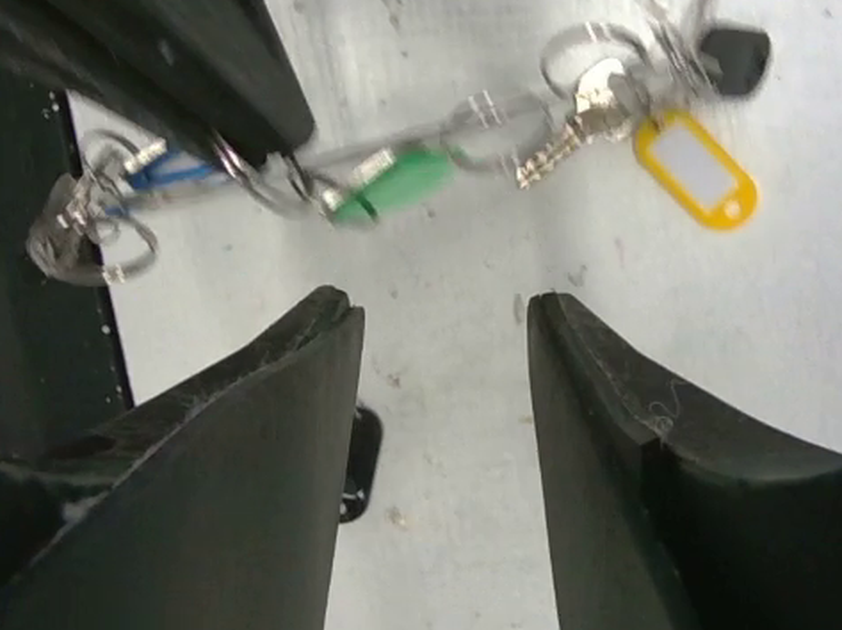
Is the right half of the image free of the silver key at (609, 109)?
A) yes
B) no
B)
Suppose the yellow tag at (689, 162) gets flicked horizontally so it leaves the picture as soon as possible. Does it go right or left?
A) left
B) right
B)
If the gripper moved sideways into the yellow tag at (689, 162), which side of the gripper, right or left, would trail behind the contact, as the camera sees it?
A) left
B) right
A)
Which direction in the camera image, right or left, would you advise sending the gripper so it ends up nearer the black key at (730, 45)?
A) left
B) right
B)
